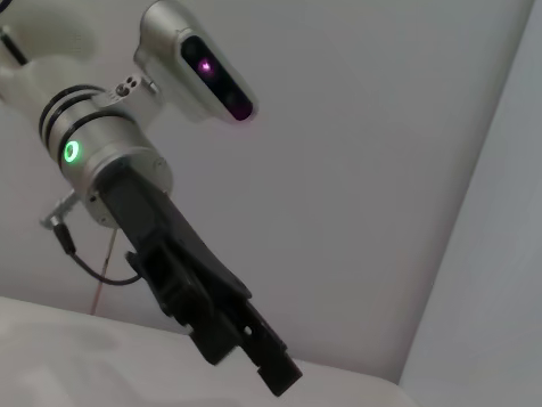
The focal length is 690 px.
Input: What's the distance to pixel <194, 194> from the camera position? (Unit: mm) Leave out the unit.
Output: 725
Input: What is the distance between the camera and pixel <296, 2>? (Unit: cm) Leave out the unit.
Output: 70.7
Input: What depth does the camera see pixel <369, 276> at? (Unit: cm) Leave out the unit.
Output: 78.9
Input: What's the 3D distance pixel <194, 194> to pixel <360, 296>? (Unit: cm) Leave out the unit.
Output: 22.8
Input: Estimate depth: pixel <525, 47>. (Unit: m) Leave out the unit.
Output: 0.759
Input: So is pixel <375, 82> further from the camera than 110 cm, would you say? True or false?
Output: false
